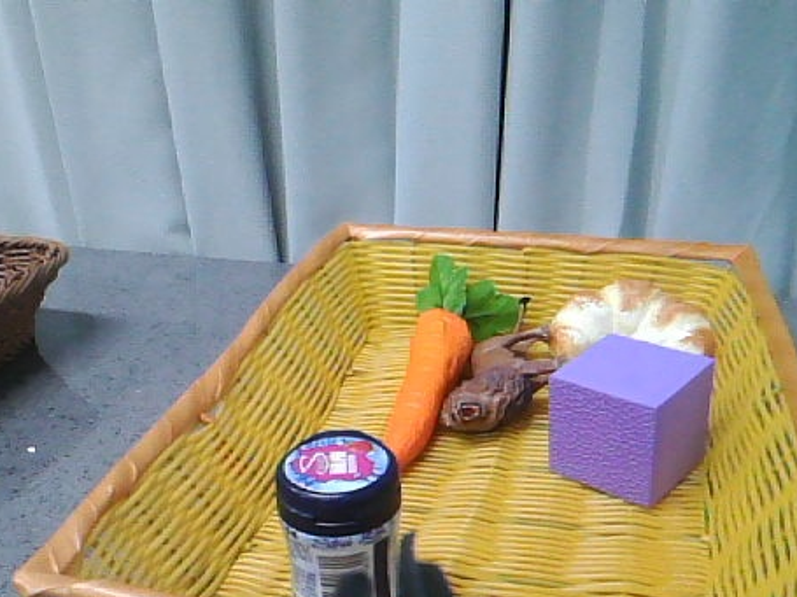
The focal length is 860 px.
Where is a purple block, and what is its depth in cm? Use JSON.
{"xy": [629, 401], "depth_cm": 41.0}
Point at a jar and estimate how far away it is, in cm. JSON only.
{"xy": [337, 480], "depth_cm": 31.9}
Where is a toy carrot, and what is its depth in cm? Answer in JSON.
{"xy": [465, 314], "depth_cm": 56.7}
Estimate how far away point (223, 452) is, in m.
0.430
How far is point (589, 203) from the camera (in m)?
0.701
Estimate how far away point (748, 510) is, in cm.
39.0
